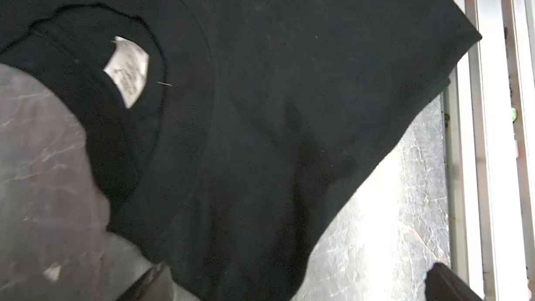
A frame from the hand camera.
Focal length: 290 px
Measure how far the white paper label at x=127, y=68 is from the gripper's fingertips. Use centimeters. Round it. I'd put it at 16cm.
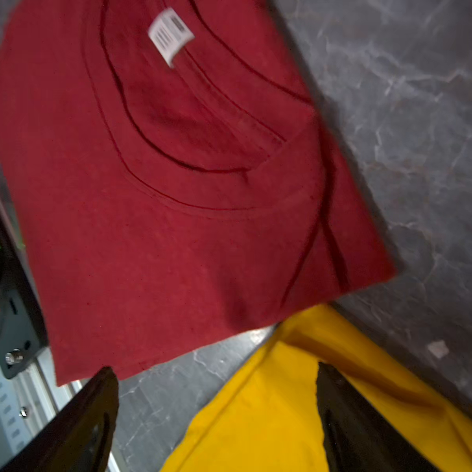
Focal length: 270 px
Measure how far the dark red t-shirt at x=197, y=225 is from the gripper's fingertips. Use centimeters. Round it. I'd put it at 8cm.
